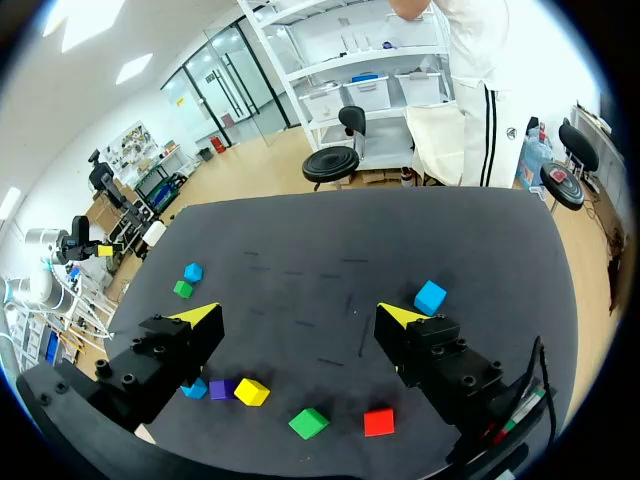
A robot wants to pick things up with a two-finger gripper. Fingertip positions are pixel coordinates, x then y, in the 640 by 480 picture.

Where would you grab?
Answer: [[246, 376], [264, 410]]

